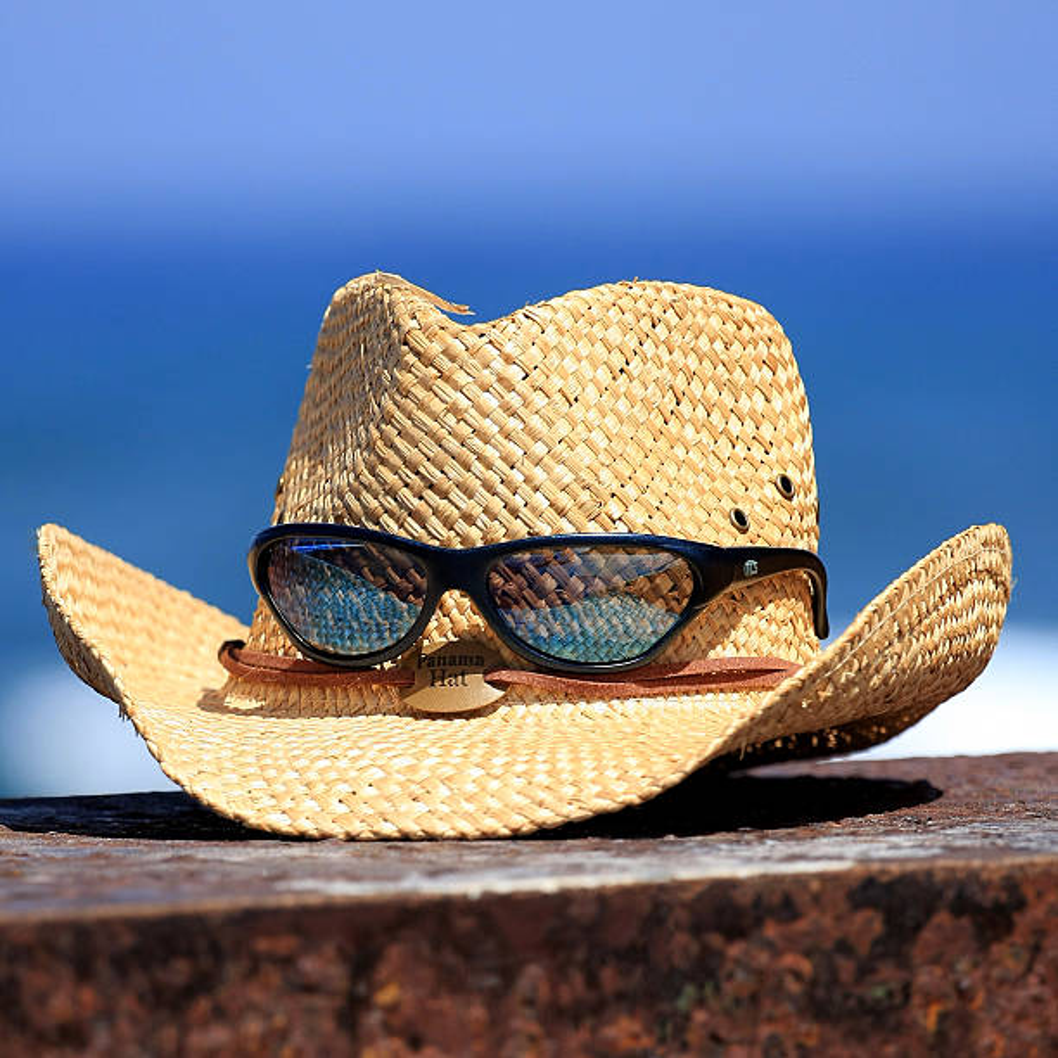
Could you estimate how far the sunglasses lens located at (592,599) is from the camera? Tell me briefly.
Estimated at 60.7 centimeters.
Could you estimate how far the sunglasses located at (509,592) is from the camera? Tell me briefly.
Estimated at 61.0 centimeters.
Could you estimate how far the small label tag located at (453,678) is from the camera? Tell me briefly.
Estimated at 61.4 centimeters.
Could you estimate how far the hat crown located at (555,424) is from the camera? Tell me briefly.
Estimated at 63.3 centimeters.
Could you estimate how far the surface at (384,429) is from the camera? Tell me briefly.
Estimated at 65.3 centimeters.
Could you estimate how far the surface at (491,822) is from the camera? Tell me briefly.
Estimated at 53.0 centimeters.
What's the 3D distance the small label tag located at (453,678) to the sunglasses nose bridge located at (457,619)? Answer in a sentence.
That's roughly 2.0 centimeters.
